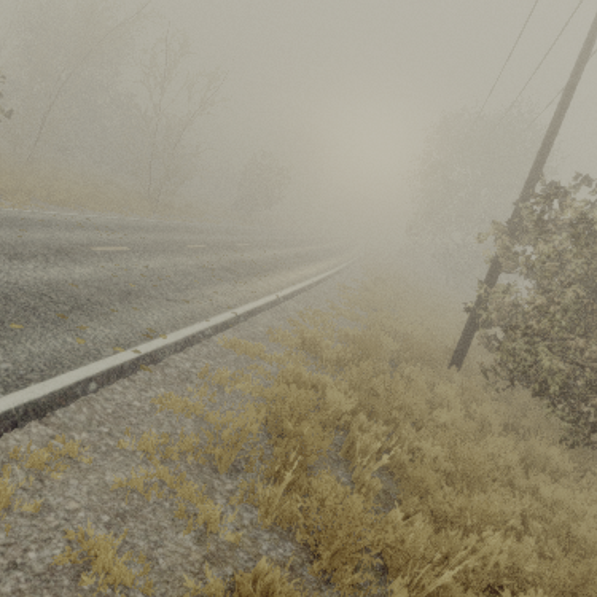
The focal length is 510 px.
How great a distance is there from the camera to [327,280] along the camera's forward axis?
2111 centimetres

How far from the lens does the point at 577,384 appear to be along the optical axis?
954 cm

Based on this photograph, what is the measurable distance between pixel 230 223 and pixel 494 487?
96.5 feet

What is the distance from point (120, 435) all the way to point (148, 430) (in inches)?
13.1

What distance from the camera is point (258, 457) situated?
224 inches

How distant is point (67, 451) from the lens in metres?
4.63

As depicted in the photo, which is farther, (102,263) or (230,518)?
(102,263)

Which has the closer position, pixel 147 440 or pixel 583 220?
pixel 147 440

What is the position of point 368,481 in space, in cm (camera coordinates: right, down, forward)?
(74, 186, 570)

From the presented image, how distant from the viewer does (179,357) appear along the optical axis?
759 centimetres

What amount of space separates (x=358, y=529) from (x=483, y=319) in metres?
9.09

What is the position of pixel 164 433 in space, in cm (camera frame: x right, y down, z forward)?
(-134, 131, 539)

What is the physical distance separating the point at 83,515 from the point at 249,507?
1.42m

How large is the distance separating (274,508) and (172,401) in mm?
1883

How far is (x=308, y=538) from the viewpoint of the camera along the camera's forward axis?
15.5 feet

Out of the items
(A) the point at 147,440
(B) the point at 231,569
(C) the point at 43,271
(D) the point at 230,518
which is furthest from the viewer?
(C) the point at 43,271

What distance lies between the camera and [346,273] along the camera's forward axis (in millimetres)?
26826

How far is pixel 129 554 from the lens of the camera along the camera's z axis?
389 centimetres

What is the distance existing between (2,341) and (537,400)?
982cm

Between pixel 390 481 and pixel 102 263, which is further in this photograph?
pixel 102 263

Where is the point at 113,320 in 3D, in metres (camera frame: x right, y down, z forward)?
(-2.71, 0.27, 7.65)

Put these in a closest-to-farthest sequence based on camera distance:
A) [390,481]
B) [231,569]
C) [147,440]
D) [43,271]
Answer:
[231,569] < [147,440] < [390,481] < [43,271]
